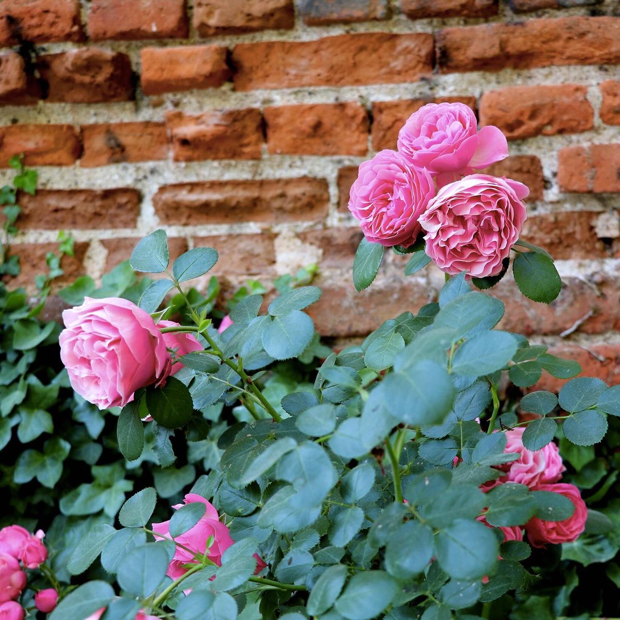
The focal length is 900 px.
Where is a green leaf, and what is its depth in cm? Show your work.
Pixel: (130, 431)
Opposite edges: (129, 402), (130, 460)
Size in the image = sqrt((130 - 129)^2 + (460 - 402)^2) = 58 px
True size ≈ 4.4 cm
Depth = focal length * true size / size in the image = 900 * 4.4 / 58 = 68.3 cm
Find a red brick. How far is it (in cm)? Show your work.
Pixel: (332, 60)
Opposite edges: (236, 65), (433, 56)
Size in the image = sqrt((433 - 236)^2 + (65 - 56)^2) = 197 px
True size ≈ 25.0 cm
Depth = focal length * true size / size in the image = 900 * 25.0 / 197 = 114.2 cm
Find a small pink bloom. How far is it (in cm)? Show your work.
Pixel: (111, 350)
Opposite edges: (71, 309), (146, 385)
Size in the image = sqrt((146 - 71)^2 + (385 - 309)^2) = 107 px
True size ≈ 7.8 cm
Depth = focal length * true size / size in the image = 900 * 7.8 / 107 = 65.6 cm
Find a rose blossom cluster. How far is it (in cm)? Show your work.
Pixel: (443, 192)
Opposite edges: (384, 150), (512, 245)
Size in the image = sqrt((512 - 384)^2 + (245 - 150)^2) = 159 px
True size ≈ 12.9 cm
Depth = focal length * true size / size in the image = 900 * 12.9 / 159 = 73.0 cm
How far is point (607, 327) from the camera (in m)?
1.149
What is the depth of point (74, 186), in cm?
120.8
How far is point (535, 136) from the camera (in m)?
1.141
